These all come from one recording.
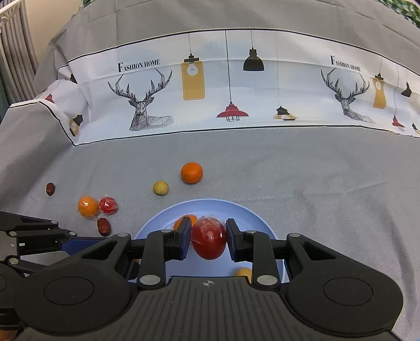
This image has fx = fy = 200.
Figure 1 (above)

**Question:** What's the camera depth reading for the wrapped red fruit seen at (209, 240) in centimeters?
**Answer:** 12.2 centimetres

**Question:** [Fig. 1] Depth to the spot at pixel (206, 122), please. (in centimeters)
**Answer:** 48.9 centimetres

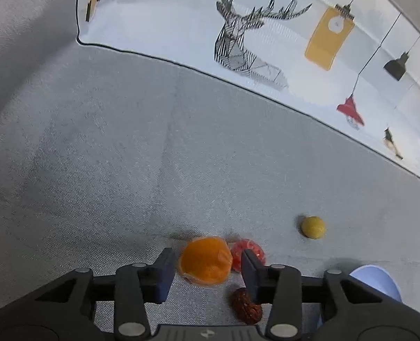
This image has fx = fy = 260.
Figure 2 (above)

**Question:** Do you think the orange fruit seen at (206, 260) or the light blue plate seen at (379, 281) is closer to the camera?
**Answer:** the orange fruit

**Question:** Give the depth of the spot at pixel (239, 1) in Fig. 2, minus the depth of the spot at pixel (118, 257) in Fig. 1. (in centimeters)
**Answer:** 27.0 centimetres

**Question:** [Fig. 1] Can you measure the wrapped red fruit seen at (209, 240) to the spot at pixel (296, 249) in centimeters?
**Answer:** 6.2 centimetres

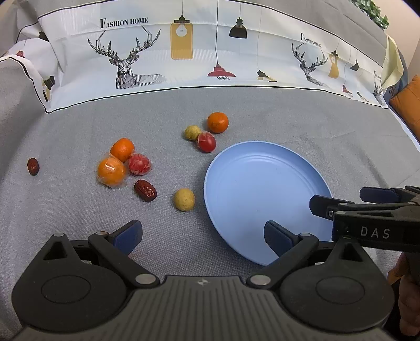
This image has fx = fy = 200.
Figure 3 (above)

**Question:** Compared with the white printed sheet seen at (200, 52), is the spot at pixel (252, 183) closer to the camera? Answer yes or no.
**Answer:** yes

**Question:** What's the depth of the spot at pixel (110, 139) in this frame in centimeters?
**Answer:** 30.2 centimetres

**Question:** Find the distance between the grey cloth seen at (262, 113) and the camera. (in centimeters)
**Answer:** 40.0 centimetres

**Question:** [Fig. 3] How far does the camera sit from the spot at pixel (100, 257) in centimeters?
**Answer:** 7.2 centimetres

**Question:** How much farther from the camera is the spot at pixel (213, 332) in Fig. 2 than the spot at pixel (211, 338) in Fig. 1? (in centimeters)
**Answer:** 2.3 centimetres

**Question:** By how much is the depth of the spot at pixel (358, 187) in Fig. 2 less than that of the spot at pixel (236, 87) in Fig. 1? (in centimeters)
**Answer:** 16.6 centimetres

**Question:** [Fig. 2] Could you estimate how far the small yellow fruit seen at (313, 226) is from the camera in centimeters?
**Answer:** 26.2 centimetres

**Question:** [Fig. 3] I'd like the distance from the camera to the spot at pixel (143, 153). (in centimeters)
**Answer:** 29.5 centimetres

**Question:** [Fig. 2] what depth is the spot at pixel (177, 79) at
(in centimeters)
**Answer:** 29.1 centimetres

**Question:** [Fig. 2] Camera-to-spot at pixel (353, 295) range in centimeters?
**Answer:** 7.4 centimetres

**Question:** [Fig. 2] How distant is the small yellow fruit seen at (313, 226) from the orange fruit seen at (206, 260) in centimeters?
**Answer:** 14.4 centimetres

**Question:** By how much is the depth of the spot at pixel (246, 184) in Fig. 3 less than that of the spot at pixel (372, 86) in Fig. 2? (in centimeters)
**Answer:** 15.6 centimetres

